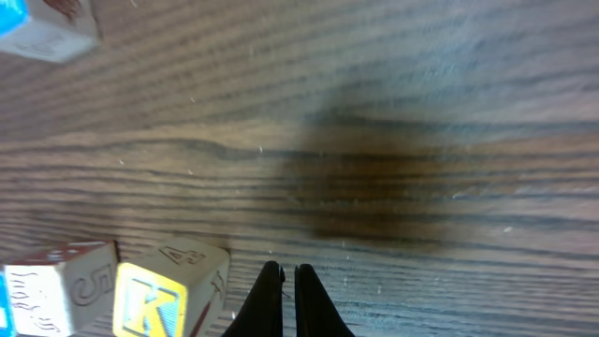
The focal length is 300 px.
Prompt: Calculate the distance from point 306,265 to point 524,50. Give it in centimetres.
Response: ~10cm

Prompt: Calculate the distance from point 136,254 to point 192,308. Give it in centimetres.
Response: ~6cm

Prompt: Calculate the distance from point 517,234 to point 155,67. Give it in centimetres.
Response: ~15cm

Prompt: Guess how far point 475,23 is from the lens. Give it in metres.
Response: ~0.10m

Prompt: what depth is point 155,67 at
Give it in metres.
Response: ~0.13m

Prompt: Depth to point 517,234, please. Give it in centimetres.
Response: ~10cm

